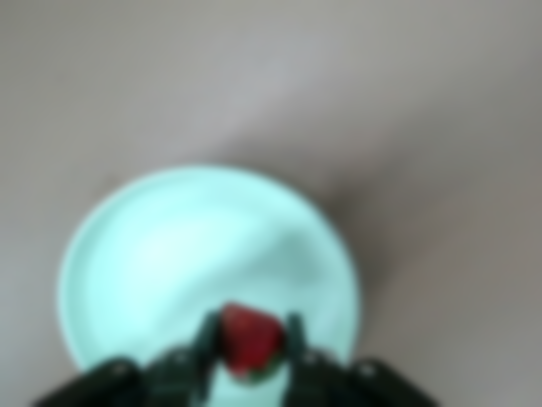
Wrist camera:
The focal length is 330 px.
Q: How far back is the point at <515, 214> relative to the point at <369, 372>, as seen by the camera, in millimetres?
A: roughly 125 mm
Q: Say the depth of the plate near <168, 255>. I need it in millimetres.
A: roughly 230 mm
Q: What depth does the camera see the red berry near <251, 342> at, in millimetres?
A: roughly 138 mm
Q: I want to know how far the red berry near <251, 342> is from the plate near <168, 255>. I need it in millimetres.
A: roughly 115 mm
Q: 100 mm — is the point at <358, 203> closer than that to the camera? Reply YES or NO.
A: NO
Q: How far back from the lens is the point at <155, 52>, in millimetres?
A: roughly 209 mm
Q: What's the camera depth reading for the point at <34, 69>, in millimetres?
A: roughly 211 mm
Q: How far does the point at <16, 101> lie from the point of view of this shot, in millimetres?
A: roughly 214 mm
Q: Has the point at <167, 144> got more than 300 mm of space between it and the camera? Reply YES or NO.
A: NO
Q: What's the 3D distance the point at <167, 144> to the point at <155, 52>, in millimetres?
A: roughly 58 mm
